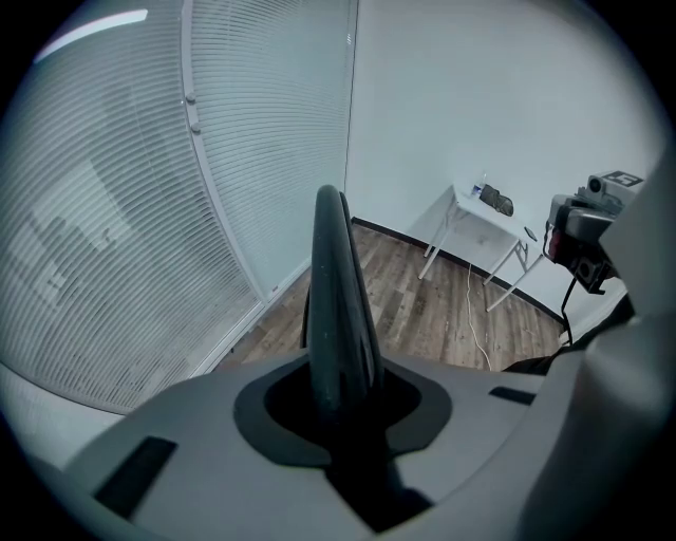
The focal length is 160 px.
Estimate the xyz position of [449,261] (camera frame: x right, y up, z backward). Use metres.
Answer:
(1.261, 0.105, -1.615)

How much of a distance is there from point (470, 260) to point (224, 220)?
7.075 ft

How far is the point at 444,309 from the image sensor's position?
1.209m

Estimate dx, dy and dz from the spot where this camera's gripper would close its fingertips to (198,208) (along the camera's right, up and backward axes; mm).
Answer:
(-570, 301, -377)

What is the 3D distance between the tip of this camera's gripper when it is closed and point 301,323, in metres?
1.054

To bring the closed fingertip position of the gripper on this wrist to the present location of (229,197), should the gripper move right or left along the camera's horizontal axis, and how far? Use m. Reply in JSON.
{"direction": "left", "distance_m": 0.485}

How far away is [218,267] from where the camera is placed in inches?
26.96

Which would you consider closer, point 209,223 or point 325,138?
point 209,223

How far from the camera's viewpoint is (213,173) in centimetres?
47.0

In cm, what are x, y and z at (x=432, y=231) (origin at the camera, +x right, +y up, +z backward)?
(98.2, 40.9, -151.8)

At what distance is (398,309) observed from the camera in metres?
1.194

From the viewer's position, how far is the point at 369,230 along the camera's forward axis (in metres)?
1.877

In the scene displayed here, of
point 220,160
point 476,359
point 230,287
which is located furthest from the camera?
point 476,359

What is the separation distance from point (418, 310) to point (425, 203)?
1011 mm

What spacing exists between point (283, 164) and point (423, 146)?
1163 millimetres

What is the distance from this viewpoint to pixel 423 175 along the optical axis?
1.223 meters

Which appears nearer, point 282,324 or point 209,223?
point 209,223

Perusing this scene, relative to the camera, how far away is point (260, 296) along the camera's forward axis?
100.7cm

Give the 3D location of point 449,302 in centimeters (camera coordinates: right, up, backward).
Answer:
(98.8, -28.8, -125.2)

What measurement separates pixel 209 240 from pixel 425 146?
1659 millimetres

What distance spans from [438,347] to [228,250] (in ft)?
4.848

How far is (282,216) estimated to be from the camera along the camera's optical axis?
918 mm

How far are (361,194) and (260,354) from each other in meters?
1.731

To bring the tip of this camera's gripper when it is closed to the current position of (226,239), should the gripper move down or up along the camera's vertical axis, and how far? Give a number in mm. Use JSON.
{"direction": "up", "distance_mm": 202}

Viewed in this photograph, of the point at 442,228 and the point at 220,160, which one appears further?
the point at 442,228

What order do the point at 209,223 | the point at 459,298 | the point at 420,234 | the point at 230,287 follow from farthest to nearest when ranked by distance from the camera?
the point at 420,234
the point at 459,298
the point at 230,287
the point at 209,223

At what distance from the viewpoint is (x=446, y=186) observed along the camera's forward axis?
1178 millimetres
